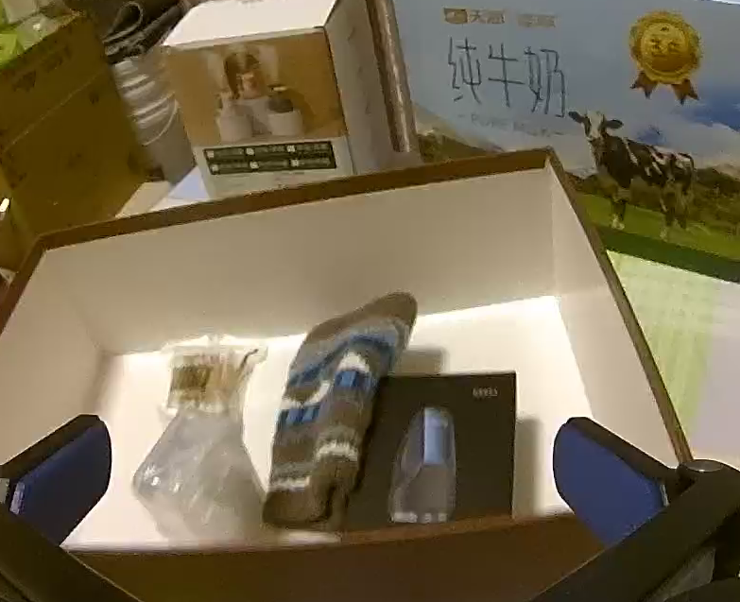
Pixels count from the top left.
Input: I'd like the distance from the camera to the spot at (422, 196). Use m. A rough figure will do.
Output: 0.42 m
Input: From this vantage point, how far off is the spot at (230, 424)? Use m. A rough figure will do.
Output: 0.33 m
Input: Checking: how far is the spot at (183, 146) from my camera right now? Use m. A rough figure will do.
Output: 1.59 m
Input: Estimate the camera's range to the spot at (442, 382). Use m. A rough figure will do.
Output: 0.38 m
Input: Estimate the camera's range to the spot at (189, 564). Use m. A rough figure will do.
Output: 0.24 m
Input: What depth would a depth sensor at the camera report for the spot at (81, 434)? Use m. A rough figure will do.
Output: 0.11 m
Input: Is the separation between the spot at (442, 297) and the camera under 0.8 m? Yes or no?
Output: yes
